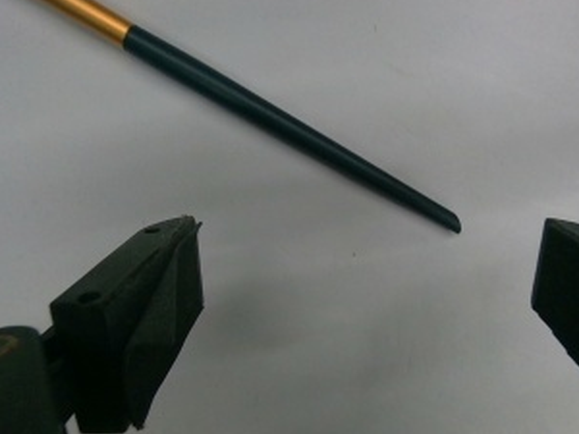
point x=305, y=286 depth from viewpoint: 125 millimetres
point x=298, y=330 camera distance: 125 millimetres
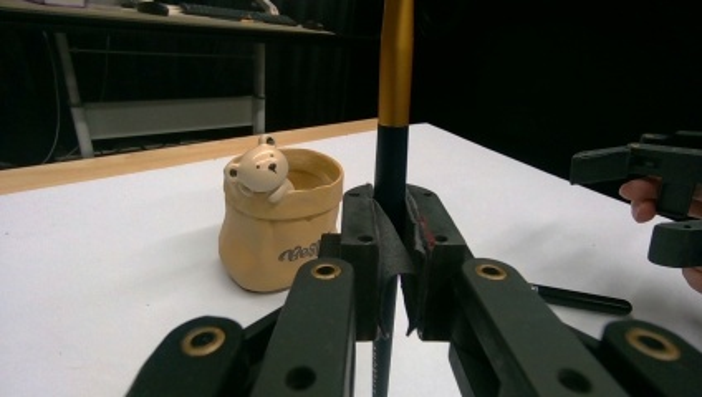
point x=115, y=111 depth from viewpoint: 1411 millimetres
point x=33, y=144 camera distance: 1303 millimetres
